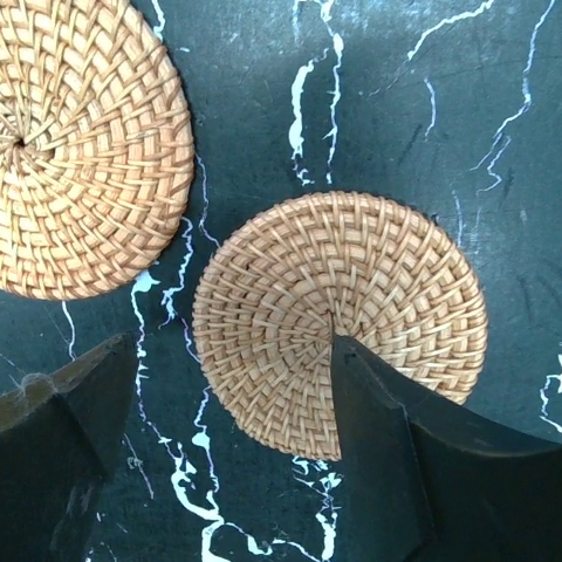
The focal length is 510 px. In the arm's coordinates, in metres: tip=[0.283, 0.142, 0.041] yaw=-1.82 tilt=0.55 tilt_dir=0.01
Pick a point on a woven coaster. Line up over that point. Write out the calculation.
Woven coaster: at (22, 146)
Going straight down, the gripper lands at: (239, 322)
Error right in the picture ~ -0.072 m
Error up in the picture ~ 0.054 m
Picture right, in the arm's axes = (cos(yaw), sin(yaw)) = (cos(-1.82), sin(-1.82)) = (-0.247, -0.969)
Picture up, in the arm's axes = (-sin(yaw), cos(yaw)) = (0.969, -0.247)
Move = error right * picture right + error up * picture up = -0.072 * (-0.247, -0.969) + 0.054 * (0.969, -0.247) = (0.070, 0.056) m
New position = tip + move = (0.283, 0.142) + (0.070, 0.056) = (0.353, 0.198) m
Length of the move = sqrt(0.070**2 + 0.056**2) = 0.090 m
Lined up before the move (within 0.02 m)? 0.090 >= 0.02, so no
